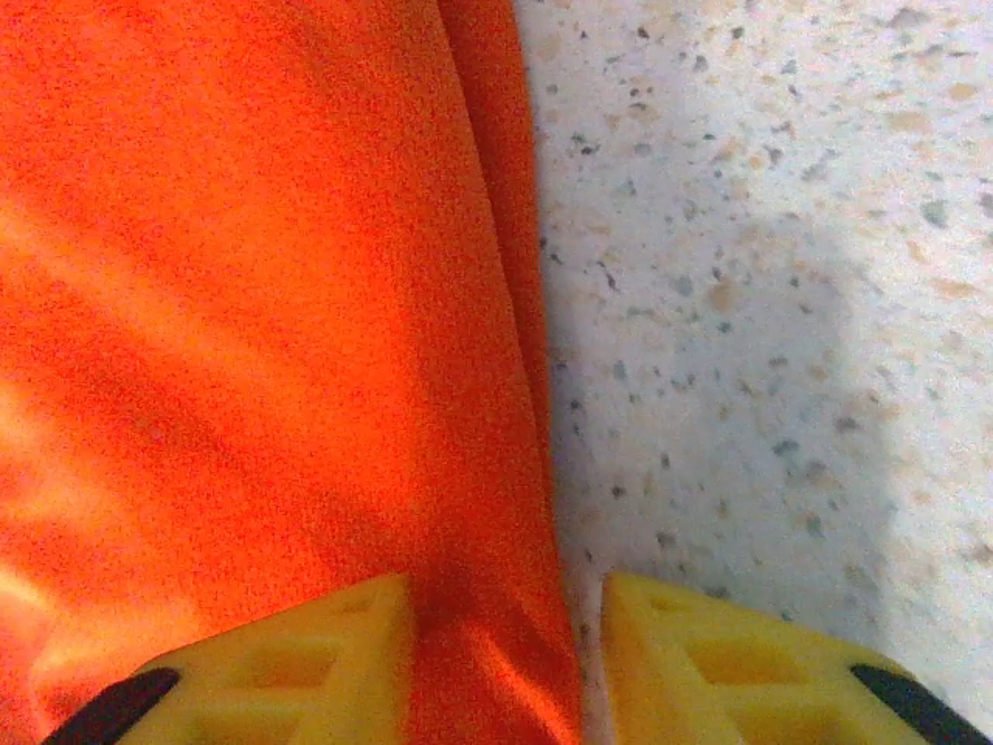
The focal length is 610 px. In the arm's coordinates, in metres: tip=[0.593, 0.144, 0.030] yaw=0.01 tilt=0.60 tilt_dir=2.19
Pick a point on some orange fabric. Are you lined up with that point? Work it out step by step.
Orange fabric: at (273, 399)
Spot straight below the gripper: (507, 604)
Error right in the picture ≈ -0.037 m
Error up in the picture ≈ 0.032 m
Picture right, in the arm's axes = (cos(yaw), sin(yaw)) = (cos(0.01), sin(0.01)) = (1.000, 0.010)
Picture up, in the arm's axes = (-sin(yaw), cos(yaw)) = (-0.010, 1.000)
Move = error right * picture right + error up * picture up = -0.037 * (1.000, 0.010) + 0.032 * (-0.010, 1.000) = (-0.037, 0.032) m
Goal = tip + move = (0.593, 0.144) + (-0.037, 0.032) = (0.556, 0.176) m
Distance to move = sqrt((-0.037)^2 + 0.032^2) = 0.049 m
Lined up (within 0.02 m)? 0.049 >= 0.02, so no
